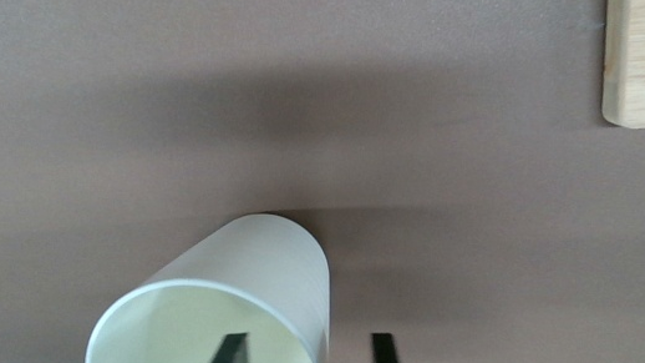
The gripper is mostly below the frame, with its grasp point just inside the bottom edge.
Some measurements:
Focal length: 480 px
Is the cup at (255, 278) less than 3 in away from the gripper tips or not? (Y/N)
Y
